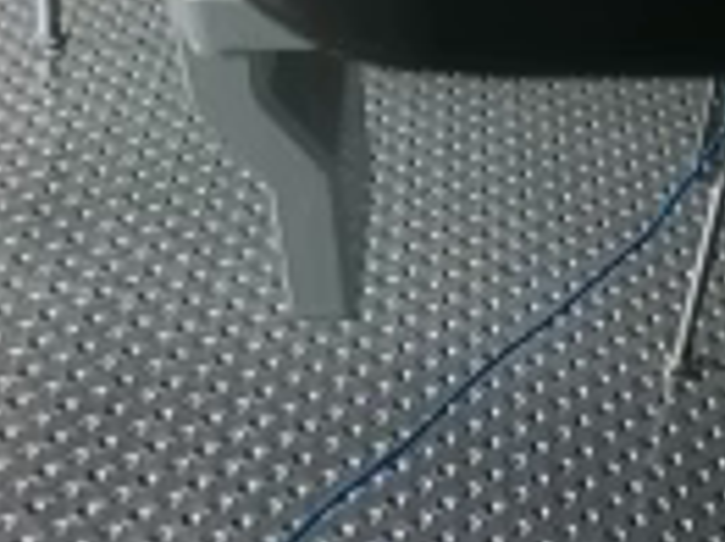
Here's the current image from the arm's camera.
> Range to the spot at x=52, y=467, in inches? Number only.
27.2
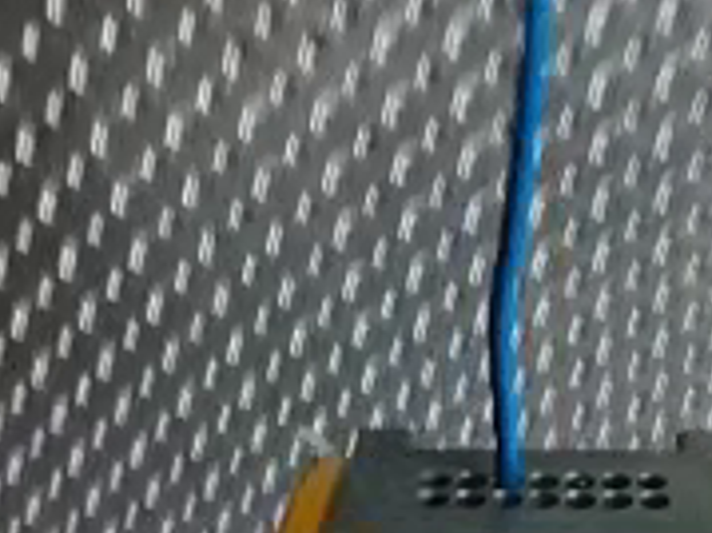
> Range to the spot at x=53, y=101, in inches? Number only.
13.5
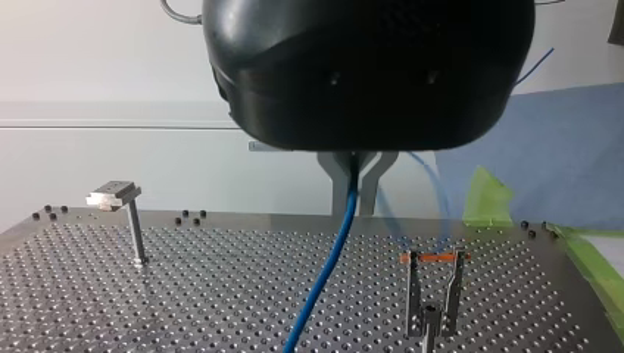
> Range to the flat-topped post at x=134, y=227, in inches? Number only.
22.6
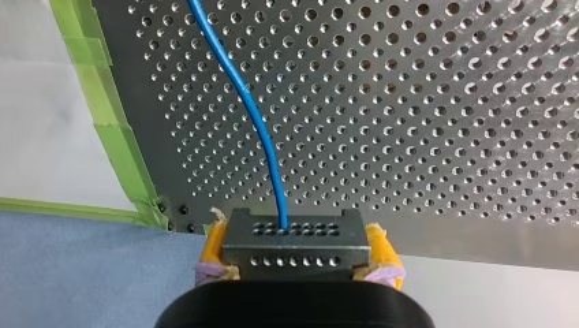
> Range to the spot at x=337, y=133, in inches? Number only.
14.6
